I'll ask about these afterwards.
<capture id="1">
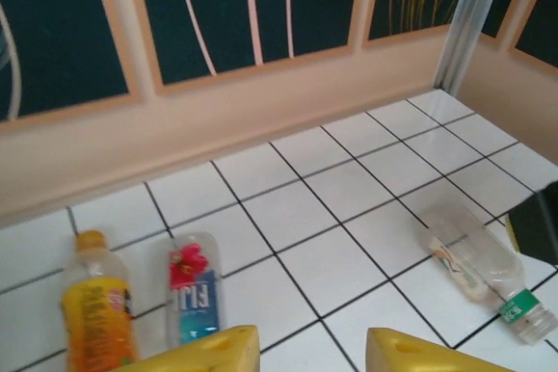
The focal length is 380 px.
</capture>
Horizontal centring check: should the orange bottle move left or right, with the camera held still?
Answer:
right
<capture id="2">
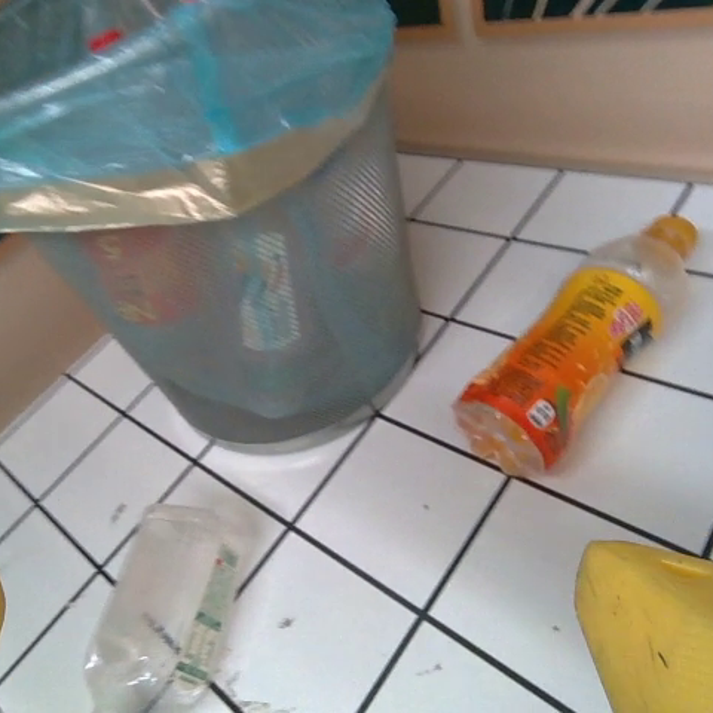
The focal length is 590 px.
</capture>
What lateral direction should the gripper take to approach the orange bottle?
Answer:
right
